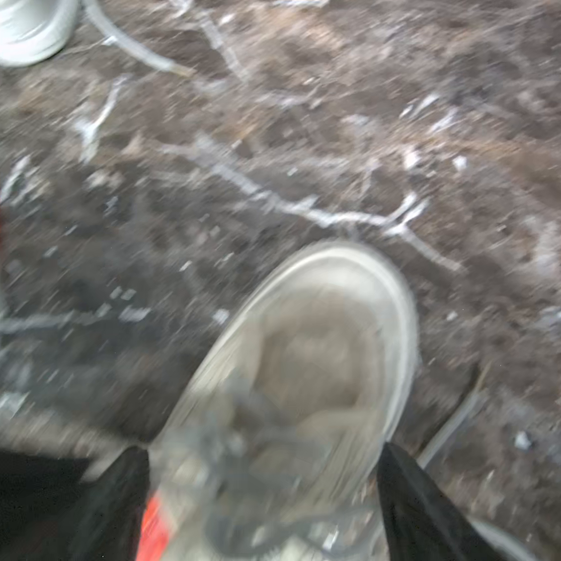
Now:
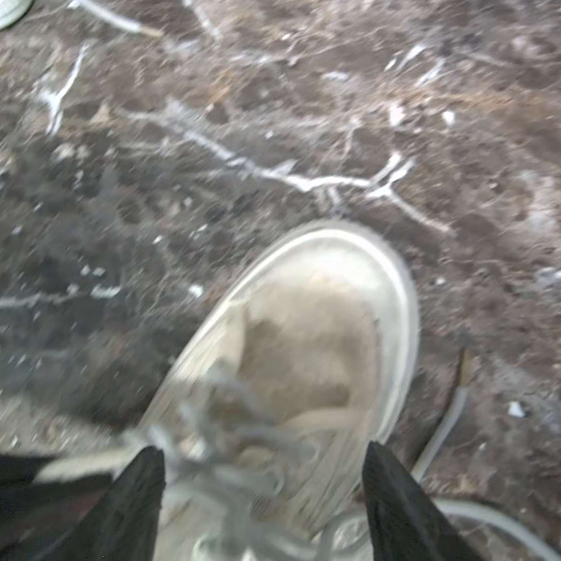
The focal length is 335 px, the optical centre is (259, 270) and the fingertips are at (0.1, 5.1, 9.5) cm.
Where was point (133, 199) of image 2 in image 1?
[162, 227]
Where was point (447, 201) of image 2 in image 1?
[459, 241]
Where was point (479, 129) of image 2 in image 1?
[488, 175]
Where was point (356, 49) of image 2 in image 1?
[374, 95]
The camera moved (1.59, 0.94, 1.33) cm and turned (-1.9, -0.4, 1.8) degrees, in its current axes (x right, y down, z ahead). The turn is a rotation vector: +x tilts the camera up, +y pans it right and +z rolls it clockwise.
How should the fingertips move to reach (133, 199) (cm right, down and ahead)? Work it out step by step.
Same point in image 1: (162, 227)
Lens distortion: small
With the camera's turn undone = (162, 227) rotated by (1.9, 0.4, -1.8) degrees = (163, 219)
Shift in x = 163 − 133 = 30 px
Pixels from centre = 163 − 259 = -96 px
Depth = (focal length × move right − pixels from centre × move ahead) ÷ shift = (335 × 1.59 − (-96) × 1.33) ÷ 30 = (532.65 − (-127.68)) ÷ 30 = 660.33 ÷ 30 = 22.0 cm
Right of the camera ≈ -8.3 cm
Down from the camera ≈ -4.4 cm
From the fingertips = (right, down, depth) − fingertips = (-8.3, -4.4, 22.0) − (0.1, 5.1, 9.5) = (-8.4, -9.5, 12.5) cm
Would closing now pinch that exact spot? no
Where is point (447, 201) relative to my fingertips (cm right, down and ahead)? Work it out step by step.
Same point in image 1: (459, 241)
Lens distortion: small, but non-square pixels can throw off triangulation
Estimated depth ≈ 19.5 cm
Right of the camera ≈ 11.0 cm
Down from the camera ≈ -3.8 cm
From the fingertips = (right, down, depth) − fingertips = (11.0, -3.8, 19.5) − (0.1, 5.1, 9.5) = (10.9, -8.9, 10.0) cm
Would closing now pinch that exact spot? no
